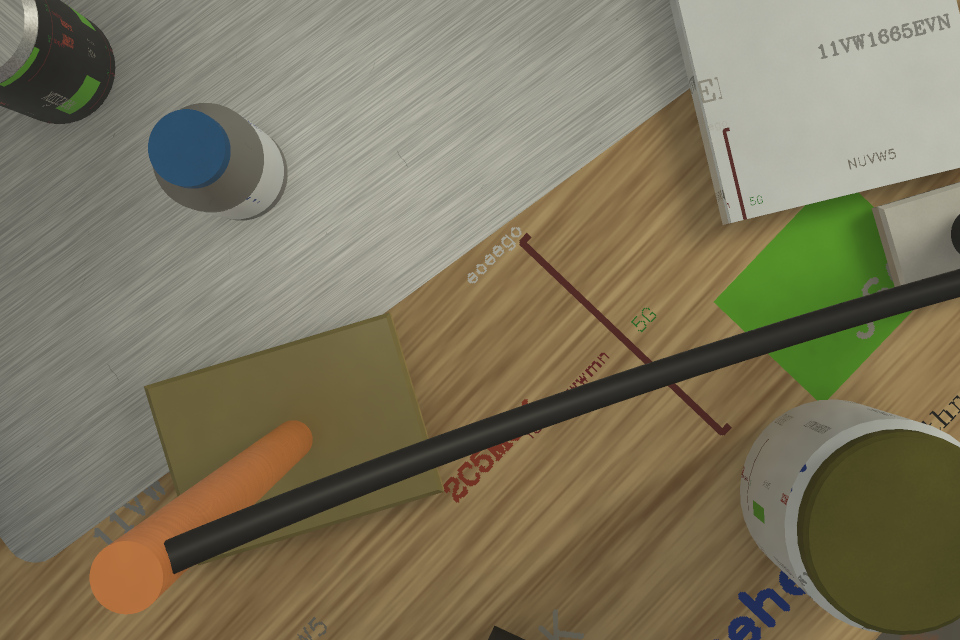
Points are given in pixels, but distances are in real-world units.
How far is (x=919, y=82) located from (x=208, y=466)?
14.78 inches

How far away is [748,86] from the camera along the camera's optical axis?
27.62 inches

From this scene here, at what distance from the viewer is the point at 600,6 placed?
0.719 meters

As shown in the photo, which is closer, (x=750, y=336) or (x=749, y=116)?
(x=750, y=336)

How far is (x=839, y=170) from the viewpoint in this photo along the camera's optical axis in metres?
0.702

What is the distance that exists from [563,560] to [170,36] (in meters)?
0.312

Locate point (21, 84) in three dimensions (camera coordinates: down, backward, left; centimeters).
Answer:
(-9.4, -60.8, 18.4)

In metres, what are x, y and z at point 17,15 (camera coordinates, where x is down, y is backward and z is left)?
(-0.118, -0.586, 0.179)

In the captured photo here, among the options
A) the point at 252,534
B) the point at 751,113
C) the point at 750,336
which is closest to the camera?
the point at 252,534

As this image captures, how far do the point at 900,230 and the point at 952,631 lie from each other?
0.742 meters

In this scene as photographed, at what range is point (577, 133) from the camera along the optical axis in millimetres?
721

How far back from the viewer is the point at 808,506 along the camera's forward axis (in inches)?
23.46

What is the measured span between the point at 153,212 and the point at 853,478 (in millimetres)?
346

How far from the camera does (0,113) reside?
2.363 ft

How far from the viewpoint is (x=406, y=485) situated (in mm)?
709

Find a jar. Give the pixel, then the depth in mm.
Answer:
[860, 513], 594 mm

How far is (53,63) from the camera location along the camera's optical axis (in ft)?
2.037

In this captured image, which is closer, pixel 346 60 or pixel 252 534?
pixel 252 534
